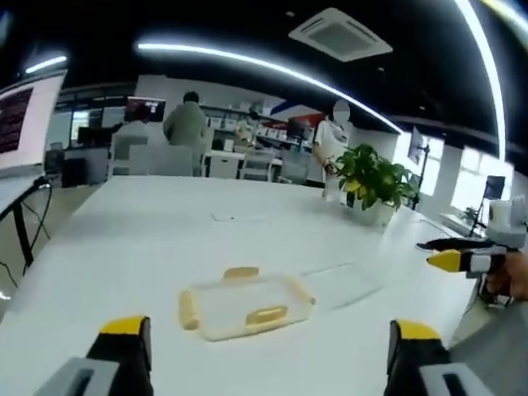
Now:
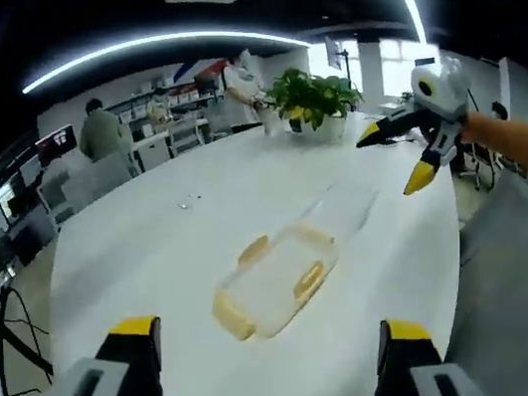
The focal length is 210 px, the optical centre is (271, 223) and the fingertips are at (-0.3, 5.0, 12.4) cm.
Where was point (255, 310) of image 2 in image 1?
[209, 315]
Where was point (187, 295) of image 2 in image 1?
[168, 277]
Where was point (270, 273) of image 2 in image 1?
[243, 298]
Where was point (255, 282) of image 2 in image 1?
[225, 296]
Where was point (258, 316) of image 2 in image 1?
[208, 320]
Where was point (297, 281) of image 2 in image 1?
[254, 310]
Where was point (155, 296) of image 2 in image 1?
[142, 265]
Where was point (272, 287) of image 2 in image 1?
[236, 308]
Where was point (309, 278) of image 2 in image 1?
[267, 314]
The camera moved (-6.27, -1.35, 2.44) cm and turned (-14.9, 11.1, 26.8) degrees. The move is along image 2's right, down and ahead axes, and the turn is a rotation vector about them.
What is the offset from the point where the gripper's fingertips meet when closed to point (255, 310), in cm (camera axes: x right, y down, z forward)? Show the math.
Same point in image 1: (209, 315)
Lens distortion: large, but it mostly cancels out here
Corrected for the turn = (209, 315) rotated by (14.9, -11.1, -26.8) degrees = (207, 286)
Shift in x = 207 − 255 = -48 px
Pixels from centre = 207 − 271 = -64 px
Depth = (focal length × move right − pixels from centre × move ahead) / shift = (210 × (-6.27) − (-64) × 2.44) / (-48) = (-1316.7 − (-156.16)) / (-48) = -1160.54 / (-48) = 24.2 cm
Right of the camera ≈ -1.9 cm
Down from the camera ≈ 10.6 cm
Offset = (right, down, depth) − fingertips = (-1.9, 10.6, 24.2) − (-0.3, 5.0, 12.4) = (-1.6, 5.6, 11.8) cm
Is that point where the fingertips would close? no
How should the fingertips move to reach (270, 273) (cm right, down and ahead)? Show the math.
Same point in image 1: (243, 298)
Lens distortion: small
Corrected for the turn = (243, 298) rotated by (14.9, -11.1, -26.8) degrees = (228, 257)
Shift in x = 228 − 270 = -42 px
Pixels from centre = 228 − 271 = -43 px
Depth = (focal length × move right − pixels from centre × move ahead) / shift = (210 × (-6.27) − (-43) × 2.44) / (-42) = (-1316.7 − (-104.92)) / (-42) = -1211.78 / (-42) = 28.9 cm
Right of the camera = (x − centre x) × depth / focal length = (270 − 271) × 28.9 / 210 = -0.1 cm
Down from the camera = (y − centre y) × depth / focal length = (273 − 223) × 28.9 / 210 = 6.9 cm
Offset = (right, down, depth) − fingertips = (-0.1, 6.9, 28.9) − (-0.3, 5.0, 12.4) = (0.2, 1.9, 16.5) cm
Is that point where the fingertips would close? no
